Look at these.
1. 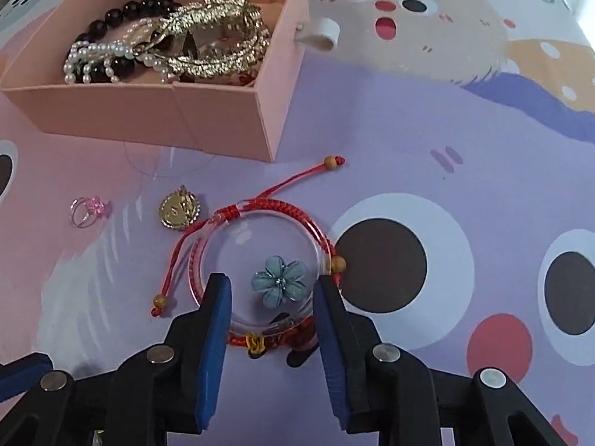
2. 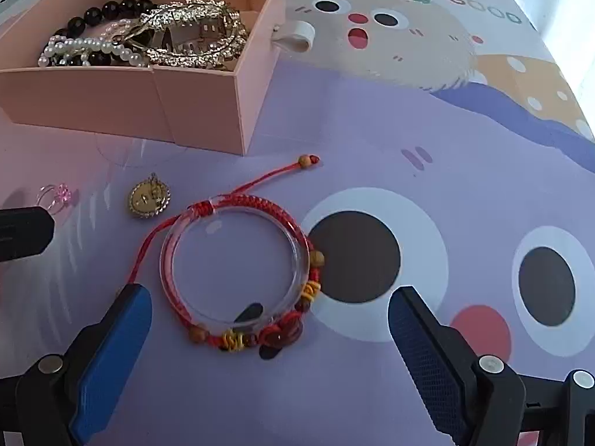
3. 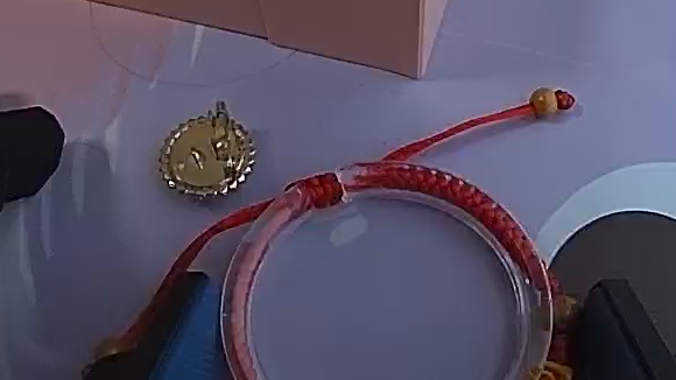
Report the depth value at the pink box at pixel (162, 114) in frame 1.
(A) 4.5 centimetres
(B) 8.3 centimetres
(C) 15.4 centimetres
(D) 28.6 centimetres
C
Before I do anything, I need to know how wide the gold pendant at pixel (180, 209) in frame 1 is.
2.1 centimetres
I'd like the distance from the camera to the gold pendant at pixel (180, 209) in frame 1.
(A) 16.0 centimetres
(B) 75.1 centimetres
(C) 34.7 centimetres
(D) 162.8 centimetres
A
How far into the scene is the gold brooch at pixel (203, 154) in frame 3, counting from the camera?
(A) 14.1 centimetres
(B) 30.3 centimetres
A
